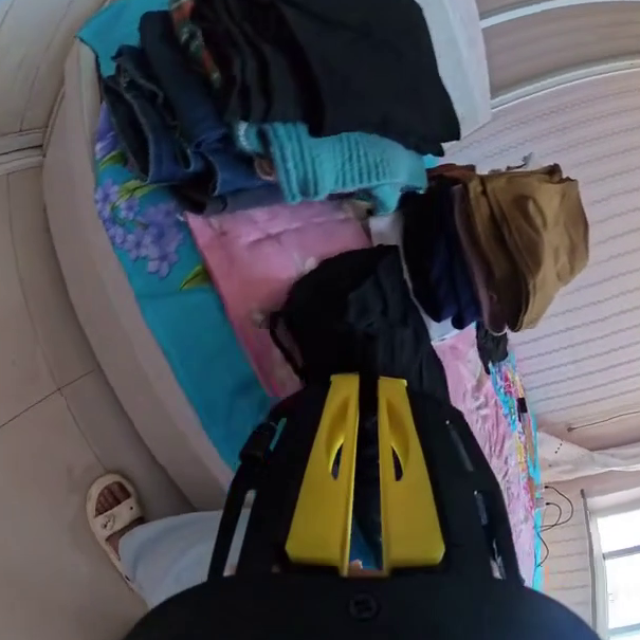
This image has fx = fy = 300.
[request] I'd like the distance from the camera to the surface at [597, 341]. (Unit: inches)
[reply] 59.1 inches, roughly.
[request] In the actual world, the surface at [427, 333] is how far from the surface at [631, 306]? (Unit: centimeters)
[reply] Around 204.1 centimeters, point to point.
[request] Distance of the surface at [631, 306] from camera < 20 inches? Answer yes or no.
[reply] no
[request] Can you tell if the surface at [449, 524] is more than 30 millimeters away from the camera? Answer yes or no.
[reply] yes
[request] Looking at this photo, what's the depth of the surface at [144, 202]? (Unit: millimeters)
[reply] Roughly 273 millimeters.
